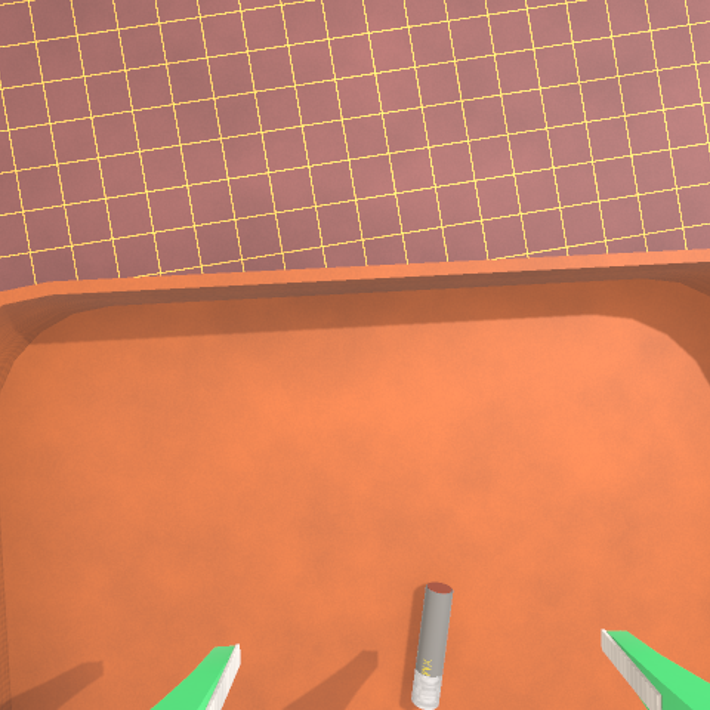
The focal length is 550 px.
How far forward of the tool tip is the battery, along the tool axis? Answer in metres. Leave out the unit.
0.07

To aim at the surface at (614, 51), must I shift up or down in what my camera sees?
up

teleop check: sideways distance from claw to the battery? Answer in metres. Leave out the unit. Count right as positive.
+0.01

